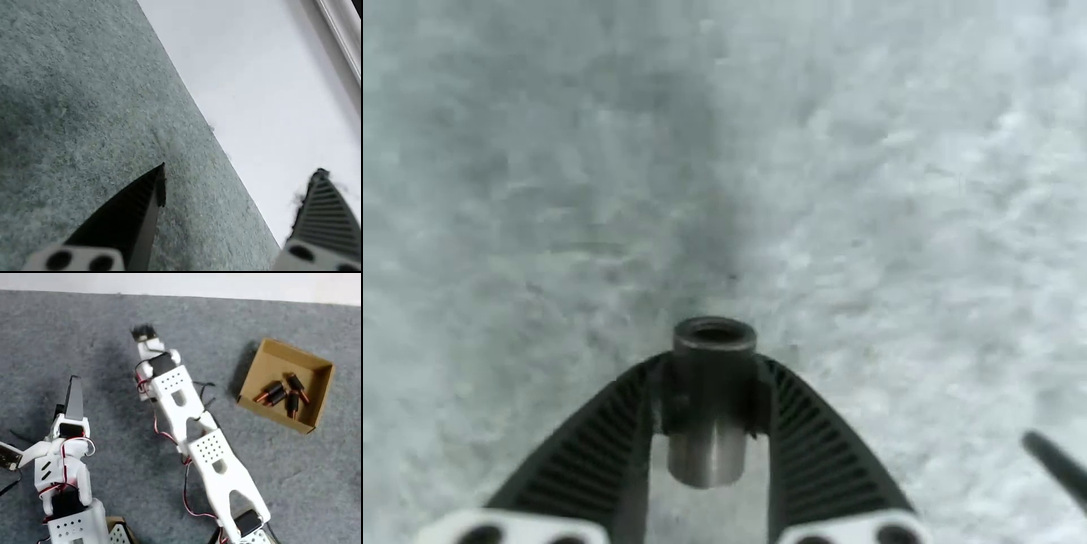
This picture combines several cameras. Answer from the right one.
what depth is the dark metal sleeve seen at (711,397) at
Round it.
4 inches
